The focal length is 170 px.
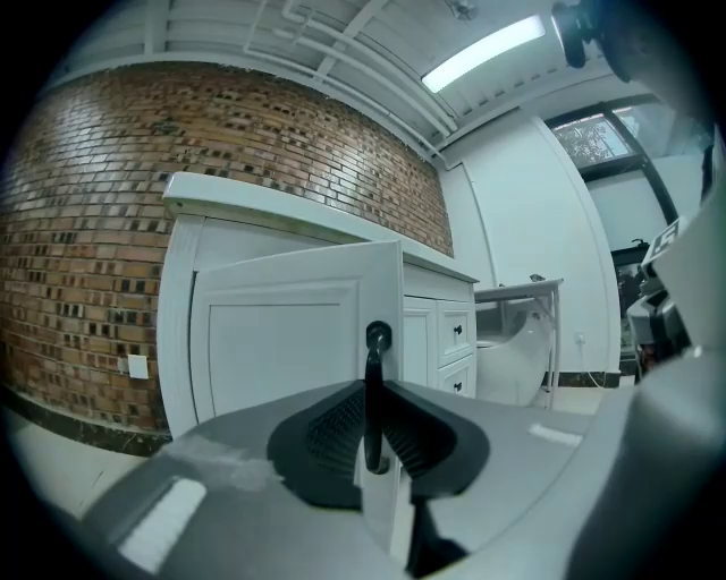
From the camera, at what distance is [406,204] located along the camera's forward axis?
128.4 centimetres

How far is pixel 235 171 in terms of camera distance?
0.590 metres

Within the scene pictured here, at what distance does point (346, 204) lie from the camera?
0.938 m

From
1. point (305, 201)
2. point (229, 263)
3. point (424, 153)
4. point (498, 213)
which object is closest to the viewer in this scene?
point (229, 263)

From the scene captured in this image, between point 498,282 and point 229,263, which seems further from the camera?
point 498,282

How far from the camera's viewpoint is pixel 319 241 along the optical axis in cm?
31.9

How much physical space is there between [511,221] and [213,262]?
1.893 meters

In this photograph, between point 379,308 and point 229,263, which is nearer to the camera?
point 379,308

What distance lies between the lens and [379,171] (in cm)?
115.3

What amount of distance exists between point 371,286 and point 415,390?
0.080 metres

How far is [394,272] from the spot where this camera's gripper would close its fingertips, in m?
0.073

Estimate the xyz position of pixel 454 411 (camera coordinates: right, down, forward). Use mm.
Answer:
(38, 52, 61)

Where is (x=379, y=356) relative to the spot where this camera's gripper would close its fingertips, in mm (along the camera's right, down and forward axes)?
(1, -9, 5)

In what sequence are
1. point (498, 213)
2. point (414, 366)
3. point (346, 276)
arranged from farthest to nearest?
point (498, 213) > point (414, 366) > point (346, 276)

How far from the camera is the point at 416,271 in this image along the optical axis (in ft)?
1.599

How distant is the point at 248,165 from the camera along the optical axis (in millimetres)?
628

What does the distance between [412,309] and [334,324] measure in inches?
13.79

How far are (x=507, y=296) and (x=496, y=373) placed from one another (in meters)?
0.448

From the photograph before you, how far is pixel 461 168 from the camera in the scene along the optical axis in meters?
1.556

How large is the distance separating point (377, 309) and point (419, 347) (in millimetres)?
381

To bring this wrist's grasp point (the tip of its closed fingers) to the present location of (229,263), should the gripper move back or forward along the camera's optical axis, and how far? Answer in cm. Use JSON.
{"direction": "forward", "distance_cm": 11.3}

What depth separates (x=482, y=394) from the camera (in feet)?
2.516

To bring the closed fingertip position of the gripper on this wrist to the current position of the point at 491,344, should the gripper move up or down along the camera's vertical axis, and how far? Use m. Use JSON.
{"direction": "down", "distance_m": 0.244}

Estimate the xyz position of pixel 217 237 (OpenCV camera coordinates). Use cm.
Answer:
(-23.5, -8.7, 21.3)

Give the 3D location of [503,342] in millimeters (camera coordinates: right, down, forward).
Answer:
(779, 288, 806)

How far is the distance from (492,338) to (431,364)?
838 millimetres

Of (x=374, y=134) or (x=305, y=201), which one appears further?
(x=374, y=134)
